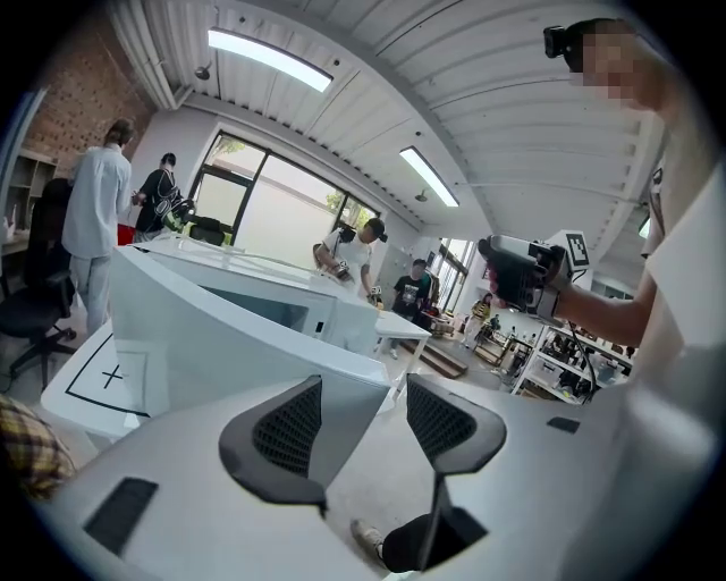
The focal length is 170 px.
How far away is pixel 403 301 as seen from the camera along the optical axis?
2640 millimetres

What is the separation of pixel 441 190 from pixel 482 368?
336.6 centimetres

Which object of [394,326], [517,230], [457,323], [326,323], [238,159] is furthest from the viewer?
[457,323]

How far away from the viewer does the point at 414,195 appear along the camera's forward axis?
3123 millimetres

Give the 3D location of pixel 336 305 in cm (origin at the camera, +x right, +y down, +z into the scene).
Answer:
(-5.2, 2.7, 32.7)

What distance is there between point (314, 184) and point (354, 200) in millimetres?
922

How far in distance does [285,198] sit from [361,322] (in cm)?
330.7

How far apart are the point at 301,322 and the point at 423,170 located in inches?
90.07

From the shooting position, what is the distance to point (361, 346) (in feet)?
1.239

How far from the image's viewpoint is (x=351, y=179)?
301.1 centimetres

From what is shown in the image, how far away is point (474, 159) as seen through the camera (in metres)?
1.587

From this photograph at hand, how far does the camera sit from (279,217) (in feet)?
9.210

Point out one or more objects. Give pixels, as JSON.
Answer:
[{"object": "door", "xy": [226, 339]}]

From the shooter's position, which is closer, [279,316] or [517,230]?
[279,316]

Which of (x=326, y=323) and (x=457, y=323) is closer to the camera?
(x=326, y=323)

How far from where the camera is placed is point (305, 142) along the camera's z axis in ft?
7.359

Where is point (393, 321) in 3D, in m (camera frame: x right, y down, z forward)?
(0.304, 0.310, 1.731)

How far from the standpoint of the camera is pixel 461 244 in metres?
5.986
